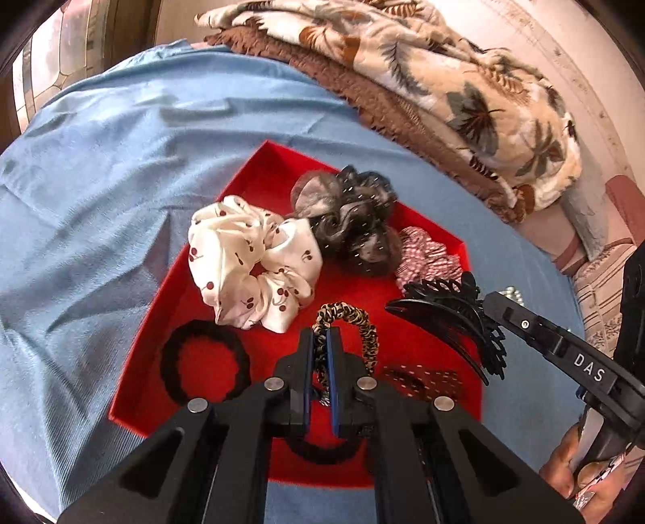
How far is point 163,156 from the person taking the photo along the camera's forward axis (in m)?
0.183

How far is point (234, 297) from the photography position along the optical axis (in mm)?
112

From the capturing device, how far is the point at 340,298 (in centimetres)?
18.4

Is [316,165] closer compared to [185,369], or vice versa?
[185,369]

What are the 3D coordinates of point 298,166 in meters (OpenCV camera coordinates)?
(-0.020, -0.095, 0.213)

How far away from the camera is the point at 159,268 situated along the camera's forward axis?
0.140 meters

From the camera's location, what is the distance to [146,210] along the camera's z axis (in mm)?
155

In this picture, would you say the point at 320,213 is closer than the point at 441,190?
Yes

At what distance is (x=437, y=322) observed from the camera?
0.154 meters

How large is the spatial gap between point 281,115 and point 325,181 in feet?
0.677

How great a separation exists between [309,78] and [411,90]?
0.183 meters

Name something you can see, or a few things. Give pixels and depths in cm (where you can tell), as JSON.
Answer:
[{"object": "red tray", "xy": [133, 387], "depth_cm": 8.7}, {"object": "leopard hair tie", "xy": [350, 318]}]

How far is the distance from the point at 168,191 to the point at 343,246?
0.152 meters

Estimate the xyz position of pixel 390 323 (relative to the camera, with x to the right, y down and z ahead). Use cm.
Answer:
(5.6, 4.2, 18.9)

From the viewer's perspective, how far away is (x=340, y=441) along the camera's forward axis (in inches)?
4.99

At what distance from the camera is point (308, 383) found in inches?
3.14

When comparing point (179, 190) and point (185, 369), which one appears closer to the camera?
point (185, 369)

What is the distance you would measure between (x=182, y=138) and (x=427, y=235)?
0.264 meters
